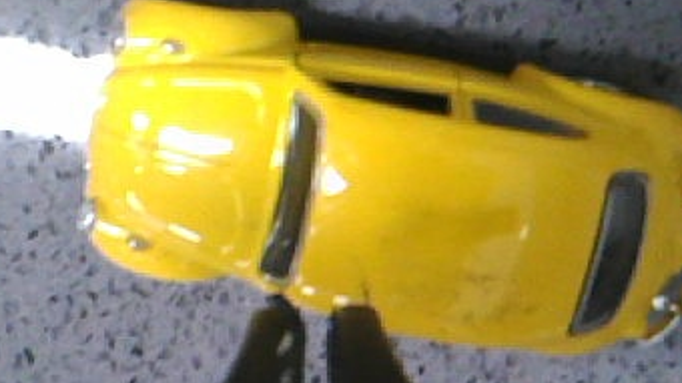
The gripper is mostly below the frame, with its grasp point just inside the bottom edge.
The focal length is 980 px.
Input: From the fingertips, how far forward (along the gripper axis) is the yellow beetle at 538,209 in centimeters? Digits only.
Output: 3.3
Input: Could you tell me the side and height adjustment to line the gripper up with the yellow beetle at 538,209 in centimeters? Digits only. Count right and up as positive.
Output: (3.5, 0.6)
